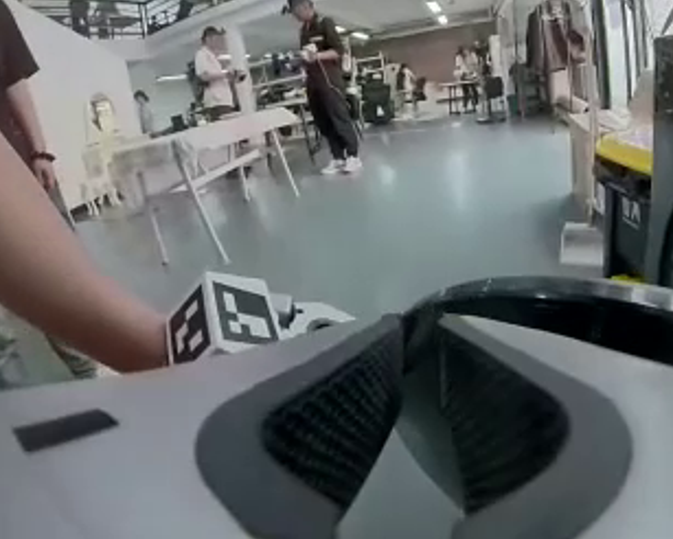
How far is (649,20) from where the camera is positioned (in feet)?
3.826

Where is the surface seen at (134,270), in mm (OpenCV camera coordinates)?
(-1368, 70, 2256)

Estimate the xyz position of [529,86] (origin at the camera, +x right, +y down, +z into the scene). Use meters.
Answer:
(2.530, -2.347, 3.402)

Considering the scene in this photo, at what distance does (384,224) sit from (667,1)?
2418mm

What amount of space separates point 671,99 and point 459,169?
2.405 metres

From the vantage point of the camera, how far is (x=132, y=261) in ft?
7.856

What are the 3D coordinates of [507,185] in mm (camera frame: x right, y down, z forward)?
(1180, -544, 2041)

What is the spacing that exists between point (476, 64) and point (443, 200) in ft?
11.819

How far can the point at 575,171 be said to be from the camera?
146.3 cm

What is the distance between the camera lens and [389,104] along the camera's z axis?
4719mm

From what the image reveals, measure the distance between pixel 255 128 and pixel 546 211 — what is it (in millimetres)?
1961

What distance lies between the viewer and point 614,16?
5.306 feet

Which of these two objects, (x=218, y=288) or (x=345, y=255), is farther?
(x=345, y=255)

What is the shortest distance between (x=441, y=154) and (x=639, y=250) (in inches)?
98.46

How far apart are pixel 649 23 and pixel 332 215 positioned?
2.764 metres

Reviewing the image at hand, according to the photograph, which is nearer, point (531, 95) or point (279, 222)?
point (279, 222)

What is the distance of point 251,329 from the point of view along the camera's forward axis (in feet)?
0.879

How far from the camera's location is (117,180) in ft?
6.276

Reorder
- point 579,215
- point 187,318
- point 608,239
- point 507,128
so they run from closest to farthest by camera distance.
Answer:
point 187,318 < point 608,239 < point 579,215 < point 507,128

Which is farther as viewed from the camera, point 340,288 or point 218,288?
point 340,288

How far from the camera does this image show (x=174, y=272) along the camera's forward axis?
209.9 centimetres

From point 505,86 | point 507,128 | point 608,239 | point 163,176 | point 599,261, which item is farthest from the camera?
point 505,86

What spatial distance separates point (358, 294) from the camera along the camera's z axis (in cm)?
152.8
